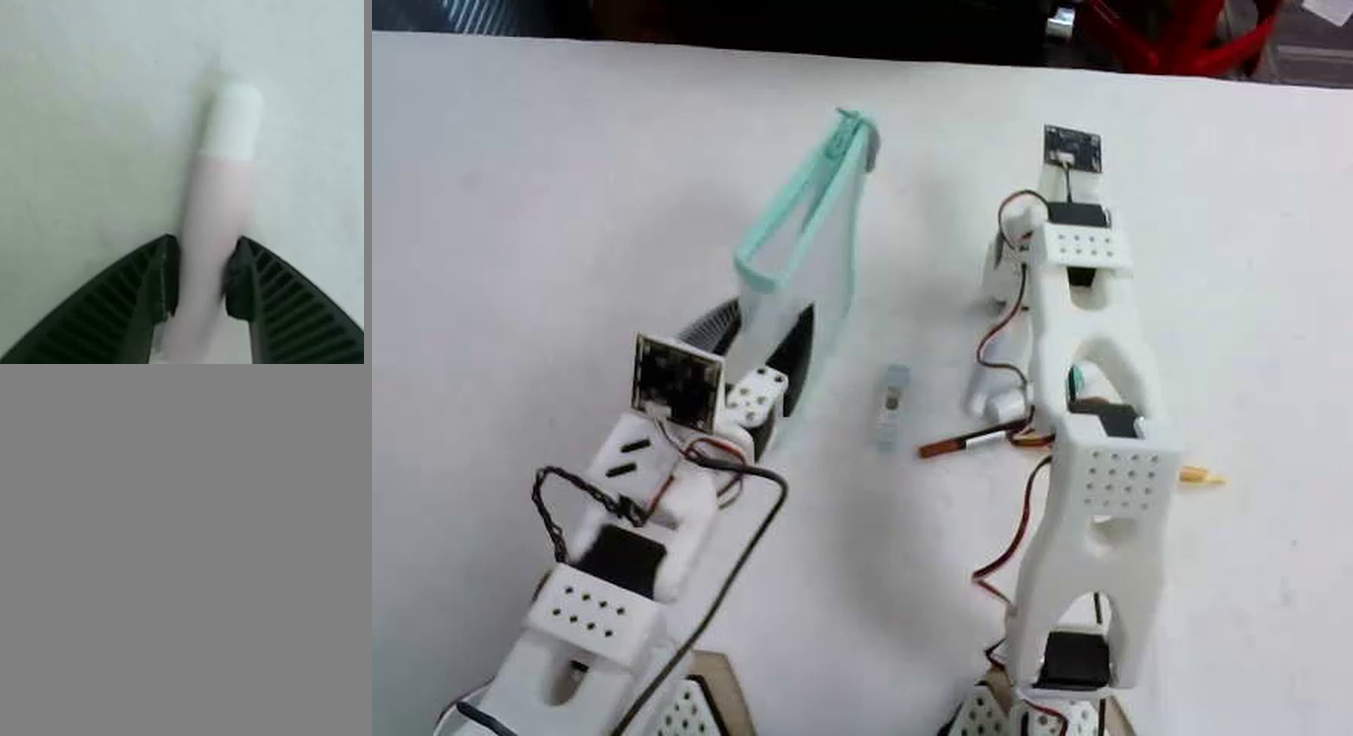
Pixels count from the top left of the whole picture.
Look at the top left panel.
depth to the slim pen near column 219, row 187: 155 mm.
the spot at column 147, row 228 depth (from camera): 171 mm.
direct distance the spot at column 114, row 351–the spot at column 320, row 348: 38 mm.
